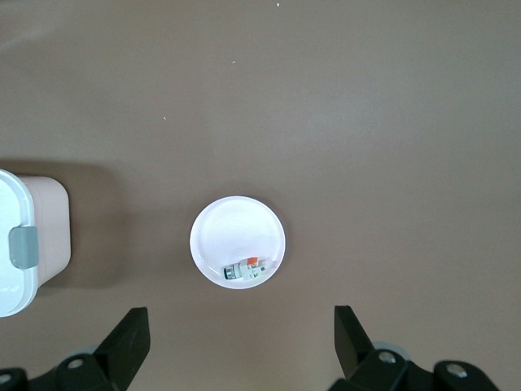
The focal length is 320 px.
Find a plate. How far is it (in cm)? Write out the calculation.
Position in the image: (236, 228)
Opposite edges: (190, 242), (285, 242)
Size in the image = 285 - 190 = 95 px
True size ≈ 18.4 cm
Distance from the camera = focal length · true size / size in the image = 320 · 18.4 / 95 = 62.0 cm
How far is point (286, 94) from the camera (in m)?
0.583
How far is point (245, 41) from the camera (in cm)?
57.3
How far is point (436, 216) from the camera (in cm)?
60.4
